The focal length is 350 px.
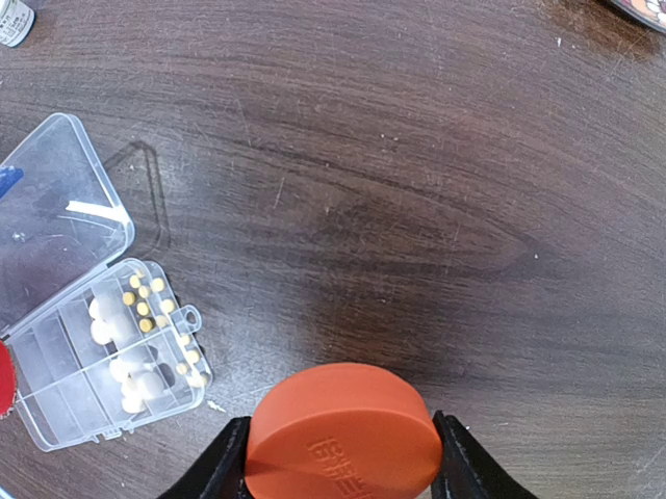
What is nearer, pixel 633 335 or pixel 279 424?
pixel 279 424

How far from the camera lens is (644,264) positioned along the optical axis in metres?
0.128

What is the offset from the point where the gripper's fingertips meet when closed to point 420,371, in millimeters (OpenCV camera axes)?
(32, -4, 41)

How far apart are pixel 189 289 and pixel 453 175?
0.116 metres

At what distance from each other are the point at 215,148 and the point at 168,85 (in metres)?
0.042

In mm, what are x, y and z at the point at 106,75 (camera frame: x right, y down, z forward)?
(-117, -87, 137)

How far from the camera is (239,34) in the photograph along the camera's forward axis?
0.134 meters

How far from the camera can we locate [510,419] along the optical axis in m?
0.132

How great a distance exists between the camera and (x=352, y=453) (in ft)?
0.235

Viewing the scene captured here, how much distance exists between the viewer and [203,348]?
5.39 inches

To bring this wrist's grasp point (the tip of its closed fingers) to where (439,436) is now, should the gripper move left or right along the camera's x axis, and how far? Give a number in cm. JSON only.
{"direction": "right", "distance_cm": 2.5}

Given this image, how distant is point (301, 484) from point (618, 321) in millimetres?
155

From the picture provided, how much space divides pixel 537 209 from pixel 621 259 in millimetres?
55

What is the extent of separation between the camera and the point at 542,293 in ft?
0.429

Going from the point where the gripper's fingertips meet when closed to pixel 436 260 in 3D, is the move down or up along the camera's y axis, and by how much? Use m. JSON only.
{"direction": "up", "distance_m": 0.049}

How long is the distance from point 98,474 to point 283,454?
0.168 metres

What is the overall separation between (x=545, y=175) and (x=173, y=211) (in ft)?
0.518

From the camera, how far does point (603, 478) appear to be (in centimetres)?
13.0

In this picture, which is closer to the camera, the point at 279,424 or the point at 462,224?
the point at 279,424

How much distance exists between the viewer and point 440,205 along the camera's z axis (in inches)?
5.20

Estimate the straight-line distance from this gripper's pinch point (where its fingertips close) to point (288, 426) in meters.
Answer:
0.031

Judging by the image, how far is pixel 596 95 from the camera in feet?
0.418

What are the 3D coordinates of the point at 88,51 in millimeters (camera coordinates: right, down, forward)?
(-135, -106, 137)

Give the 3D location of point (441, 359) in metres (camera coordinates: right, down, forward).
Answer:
(0.042, 0.045, 0.133)
